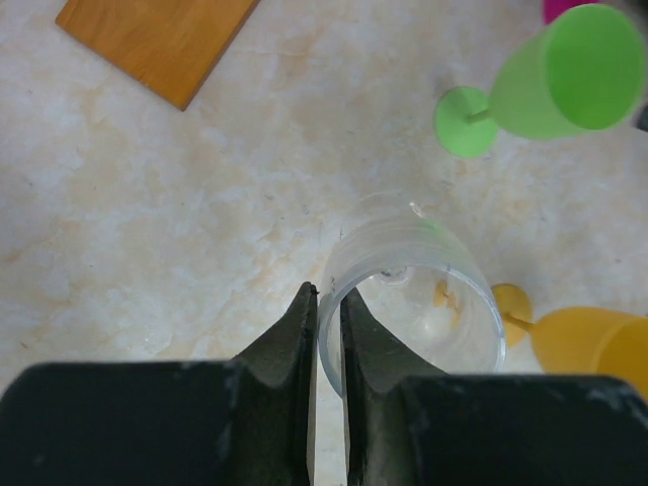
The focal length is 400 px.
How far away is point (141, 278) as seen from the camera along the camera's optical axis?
37.6cm

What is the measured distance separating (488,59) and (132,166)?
0.384 meters

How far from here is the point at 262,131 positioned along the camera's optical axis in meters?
0.387

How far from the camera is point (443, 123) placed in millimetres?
420

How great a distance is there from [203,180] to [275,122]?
91mm

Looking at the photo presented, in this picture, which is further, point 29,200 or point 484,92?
point 484,92

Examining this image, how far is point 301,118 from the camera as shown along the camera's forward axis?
1.288ft

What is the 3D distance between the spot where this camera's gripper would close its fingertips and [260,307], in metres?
0.265

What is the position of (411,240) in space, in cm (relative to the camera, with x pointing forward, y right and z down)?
(13.6, 2.8, -0.1)

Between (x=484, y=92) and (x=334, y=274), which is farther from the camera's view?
(x=484, y=92)

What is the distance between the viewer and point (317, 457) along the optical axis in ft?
1.399

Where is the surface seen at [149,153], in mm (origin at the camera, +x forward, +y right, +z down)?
(368, -168, -85)

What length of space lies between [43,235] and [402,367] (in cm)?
39.5

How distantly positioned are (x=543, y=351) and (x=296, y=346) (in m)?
0.325

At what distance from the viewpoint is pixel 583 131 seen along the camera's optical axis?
265 mm

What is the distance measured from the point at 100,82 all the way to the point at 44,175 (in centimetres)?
9.9

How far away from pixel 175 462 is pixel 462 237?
43.8 centimetres

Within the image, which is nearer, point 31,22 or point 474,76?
point 31,22

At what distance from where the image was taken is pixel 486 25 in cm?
42.2

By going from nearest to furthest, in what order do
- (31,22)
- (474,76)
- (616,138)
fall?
(31,22) < (474,76) < (616,138)

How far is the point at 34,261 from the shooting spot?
35.8cm

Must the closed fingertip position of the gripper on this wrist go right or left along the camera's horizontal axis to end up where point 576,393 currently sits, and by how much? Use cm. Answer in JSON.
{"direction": "right", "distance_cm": 1.9}

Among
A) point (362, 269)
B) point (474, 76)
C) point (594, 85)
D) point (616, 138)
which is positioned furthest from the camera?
point (616, 138)

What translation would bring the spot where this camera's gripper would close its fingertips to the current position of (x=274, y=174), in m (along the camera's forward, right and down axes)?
(0.243, -0.055, -0.087)

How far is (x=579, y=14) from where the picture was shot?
0.263 meters

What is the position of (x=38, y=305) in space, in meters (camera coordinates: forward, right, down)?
(0.361, -0.268, 0.057)

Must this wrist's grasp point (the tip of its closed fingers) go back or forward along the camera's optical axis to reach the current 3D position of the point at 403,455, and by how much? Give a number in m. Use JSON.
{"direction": "back", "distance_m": 0.113}
